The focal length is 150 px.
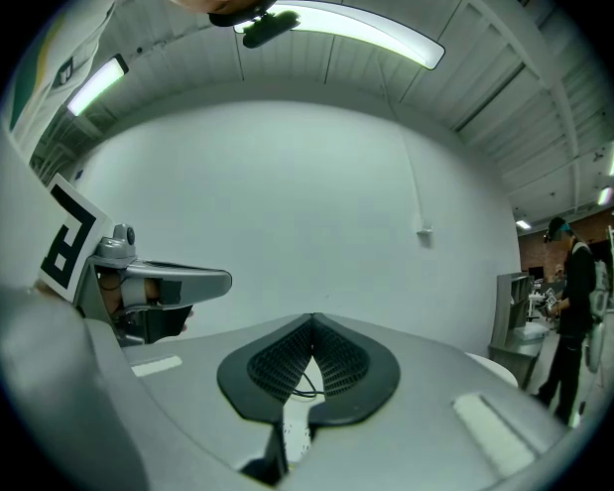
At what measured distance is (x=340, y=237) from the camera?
64.8cm

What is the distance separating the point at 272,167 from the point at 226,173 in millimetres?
235

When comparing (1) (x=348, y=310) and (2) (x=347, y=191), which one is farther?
(2) (x=347, y=191)

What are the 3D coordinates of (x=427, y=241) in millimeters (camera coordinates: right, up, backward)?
(653, 19, -682)

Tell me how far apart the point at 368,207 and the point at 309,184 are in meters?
0.31

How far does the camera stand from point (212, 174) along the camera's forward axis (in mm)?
655

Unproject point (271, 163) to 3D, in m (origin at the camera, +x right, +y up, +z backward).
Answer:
(-0.181, 0.412, -0.685)

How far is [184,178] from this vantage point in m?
0.64

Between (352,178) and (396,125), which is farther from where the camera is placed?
(396,125)

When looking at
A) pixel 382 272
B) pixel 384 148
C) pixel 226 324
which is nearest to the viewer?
pixel 226 324

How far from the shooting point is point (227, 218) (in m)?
0.62

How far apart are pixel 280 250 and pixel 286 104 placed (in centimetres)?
97.8

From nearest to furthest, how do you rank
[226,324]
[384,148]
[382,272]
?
[226,324] → [382,272] → [384,148]

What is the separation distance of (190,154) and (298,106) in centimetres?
74.0

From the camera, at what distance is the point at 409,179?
0.74m

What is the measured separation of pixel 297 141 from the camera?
0.72 meters

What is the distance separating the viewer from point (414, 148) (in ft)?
2.60

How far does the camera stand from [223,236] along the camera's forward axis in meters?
0.61

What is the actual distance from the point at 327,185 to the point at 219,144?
2.184ft

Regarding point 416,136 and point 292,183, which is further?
point 416,136

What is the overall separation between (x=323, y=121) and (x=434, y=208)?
34.32 inches

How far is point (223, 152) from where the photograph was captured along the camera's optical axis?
68.0 centimetres

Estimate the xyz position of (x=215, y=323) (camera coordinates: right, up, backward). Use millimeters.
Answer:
(-388, -333, -543)
